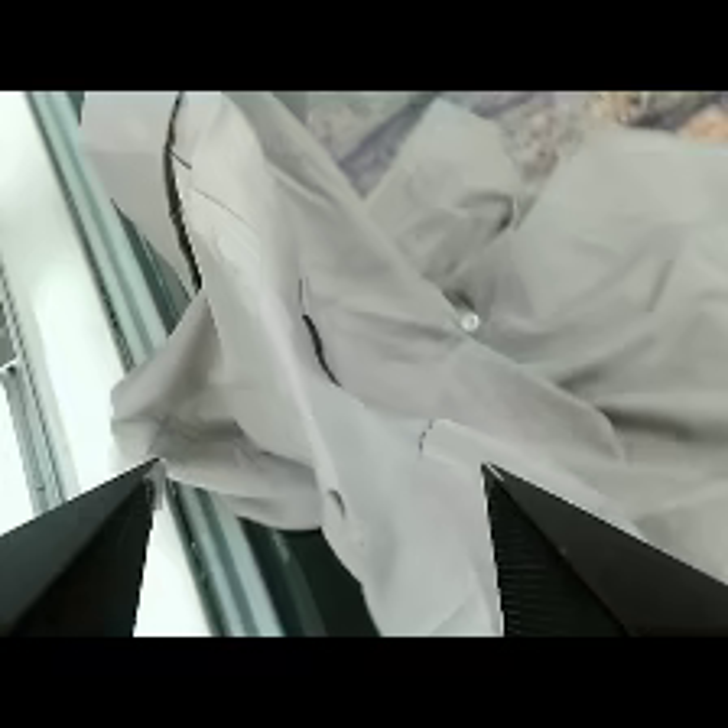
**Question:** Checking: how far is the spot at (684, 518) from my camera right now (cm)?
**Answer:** 42.8 cm

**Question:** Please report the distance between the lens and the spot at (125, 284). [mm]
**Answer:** 656 mm

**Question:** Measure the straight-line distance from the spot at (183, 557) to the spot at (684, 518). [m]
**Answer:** 0.323 m

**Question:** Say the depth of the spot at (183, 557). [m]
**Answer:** 0.527 m

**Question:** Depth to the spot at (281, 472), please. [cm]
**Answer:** 51.4 cm

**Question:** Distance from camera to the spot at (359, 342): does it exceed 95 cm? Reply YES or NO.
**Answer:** NO

